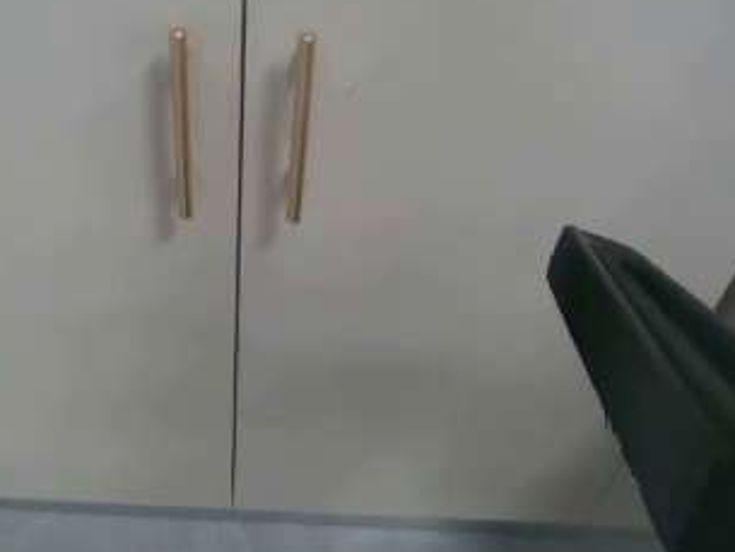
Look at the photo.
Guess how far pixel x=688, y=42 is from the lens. about 56.3 centimeters
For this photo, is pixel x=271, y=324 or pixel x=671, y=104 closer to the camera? pixel x=671, y=104
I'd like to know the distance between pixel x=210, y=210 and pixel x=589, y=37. about 29.3 centimeters
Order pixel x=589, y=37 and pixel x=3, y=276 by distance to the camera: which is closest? pixel x=589, y=37
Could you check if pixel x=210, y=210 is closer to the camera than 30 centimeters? no
